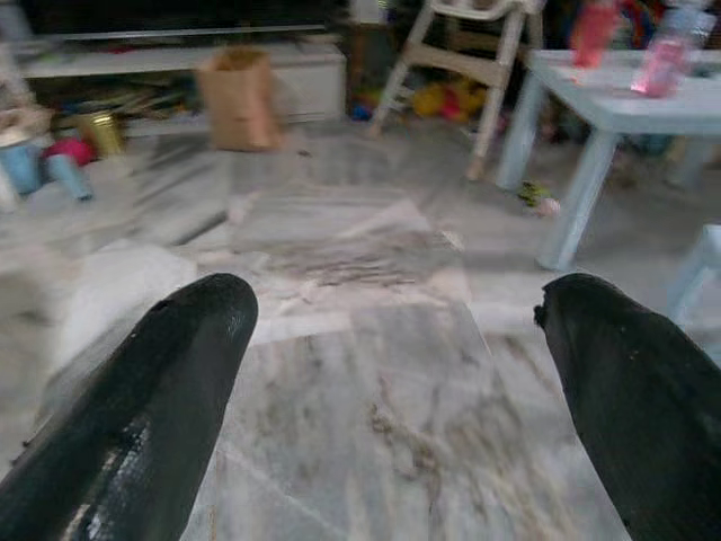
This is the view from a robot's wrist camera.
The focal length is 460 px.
The distance between the lens and the surface at <26, 327> is 1114 millimetres.
From the camera's viewpoint, the closer of the red bottle at <594, 30> and the surface at <532, 112> is the red bottle at <594, 30>.
Along the camera's viewing axis, the pink bottle at <661, 61> is 1068 millimetres out.
Looking at the surface at <561, 480> and the surface at <519, 337>, the camera sits closer to the surface at <561, 480>.
Ranking the surface at <53, 352> and the surface at <292, 487> by depth, the farther comes out as the surface at <53, 352>.
From the pink bottle at <661, 61> to the red bottle at <594, 30> it is 245 millimetres.
From where the picture was taken, the surface at <515, 427> is about 940 millimetres away.
